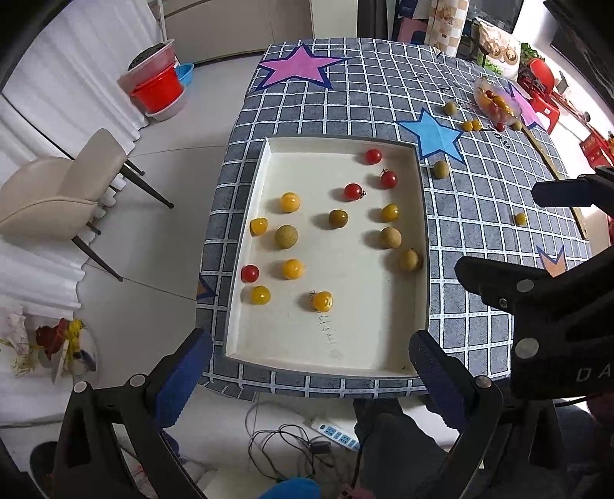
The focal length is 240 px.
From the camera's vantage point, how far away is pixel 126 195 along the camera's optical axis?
1.022 meters

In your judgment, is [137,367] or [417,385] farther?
[137,367]

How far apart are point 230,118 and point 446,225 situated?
4.095 ft

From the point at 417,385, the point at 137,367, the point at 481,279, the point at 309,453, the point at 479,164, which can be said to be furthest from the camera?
the point at 137,367

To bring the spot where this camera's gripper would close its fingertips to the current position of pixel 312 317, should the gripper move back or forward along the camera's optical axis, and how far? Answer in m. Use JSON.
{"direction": "forward", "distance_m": 0.126}

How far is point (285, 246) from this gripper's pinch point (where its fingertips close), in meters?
0.147

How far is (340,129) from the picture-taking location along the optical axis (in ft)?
1.069

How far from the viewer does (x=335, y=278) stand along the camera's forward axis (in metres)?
0.265

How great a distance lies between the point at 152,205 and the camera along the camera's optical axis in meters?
0.976

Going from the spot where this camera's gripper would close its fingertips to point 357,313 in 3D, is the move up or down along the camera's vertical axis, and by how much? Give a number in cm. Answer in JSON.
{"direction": "down", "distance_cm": 2.2}

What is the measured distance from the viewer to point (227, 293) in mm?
273

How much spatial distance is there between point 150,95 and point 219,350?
5.187ft

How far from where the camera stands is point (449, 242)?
268 millimetres

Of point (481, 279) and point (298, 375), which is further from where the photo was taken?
point (298, 375)

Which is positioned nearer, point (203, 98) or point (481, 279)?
point (481, 279)

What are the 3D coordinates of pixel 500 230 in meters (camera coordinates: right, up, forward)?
(0.282, 0.046, 0.264)

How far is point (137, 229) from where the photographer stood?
953 millimetres

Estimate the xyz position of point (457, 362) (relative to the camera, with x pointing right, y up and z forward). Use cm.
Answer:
(5.9, -4.0, 7.5)

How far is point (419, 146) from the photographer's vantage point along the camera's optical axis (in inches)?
12.14

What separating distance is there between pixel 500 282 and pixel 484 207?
0.953 feet

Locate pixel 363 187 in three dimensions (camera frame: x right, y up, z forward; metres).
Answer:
(0.070, 0.097, 0.293)

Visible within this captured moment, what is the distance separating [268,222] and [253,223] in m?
0.022

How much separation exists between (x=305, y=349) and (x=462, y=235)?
0.812ft

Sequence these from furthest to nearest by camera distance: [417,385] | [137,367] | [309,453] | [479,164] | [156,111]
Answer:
[156,111] → [137,367] → [309,453] → [479,164] → [417,385]

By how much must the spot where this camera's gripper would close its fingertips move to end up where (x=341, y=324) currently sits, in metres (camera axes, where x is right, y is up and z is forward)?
(0.035, -0.033, 0.121)

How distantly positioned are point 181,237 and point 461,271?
103.3 centimetres

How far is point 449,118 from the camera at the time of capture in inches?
12.73
